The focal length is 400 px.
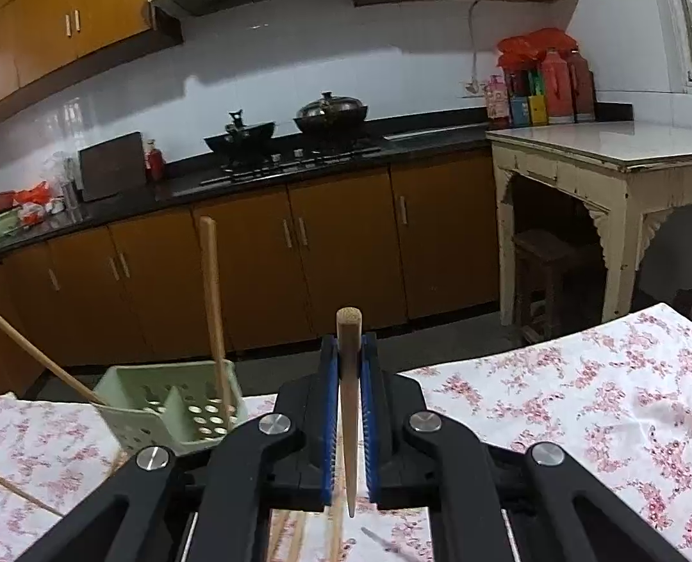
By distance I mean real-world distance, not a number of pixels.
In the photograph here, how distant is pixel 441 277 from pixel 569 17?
1.55 metres

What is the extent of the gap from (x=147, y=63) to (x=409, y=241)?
159.4cm

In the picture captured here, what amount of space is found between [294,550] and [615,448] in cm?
31.9

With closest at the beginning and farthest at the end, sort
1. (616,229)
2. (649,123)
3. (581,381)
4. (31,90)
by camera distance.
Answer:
(581,381) < (616,229) < (649,123) < (31,90)

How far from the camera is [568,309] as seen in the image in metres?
1.28

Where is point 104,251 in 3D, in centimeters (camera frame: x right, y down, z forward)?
(-99.8, -10.1, 141.7)

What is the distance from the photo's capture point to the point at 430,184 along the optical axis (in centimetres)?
141.1

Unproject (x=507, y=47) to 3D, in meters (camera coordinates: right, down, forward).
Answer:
(0.824, -1.168, 1.625)

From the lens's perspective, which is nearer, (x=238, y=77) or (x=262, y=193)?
(x=262, y=193)

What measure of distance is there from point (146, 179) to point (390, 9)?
1507 mm

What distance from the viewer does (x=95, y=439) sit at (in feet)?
1.40

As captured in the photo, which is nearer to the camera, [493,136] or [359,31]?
[493,136]

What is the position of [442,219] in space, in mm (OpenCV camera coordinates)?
(369, -233, 1470)

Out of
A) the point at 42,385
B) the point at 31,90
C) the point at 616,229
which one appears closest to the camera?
the point at 616,229

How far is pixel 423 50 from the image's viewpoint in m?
1.69

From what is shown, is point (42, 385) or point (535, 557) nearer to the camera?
point (535, 557)

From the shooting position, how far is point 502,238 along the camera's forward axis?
1.44 m

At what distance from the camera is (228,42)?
1.62 meters

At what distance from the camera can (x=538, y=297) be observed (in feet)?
5.05

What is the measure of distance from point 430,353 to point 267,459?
1500 millimetres

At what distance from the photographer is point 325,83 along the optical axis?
5.699 ft

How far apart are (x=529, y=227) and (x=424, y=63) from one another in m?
0.98

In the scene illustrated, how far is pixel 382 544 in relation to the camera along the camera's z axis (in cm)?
28.2
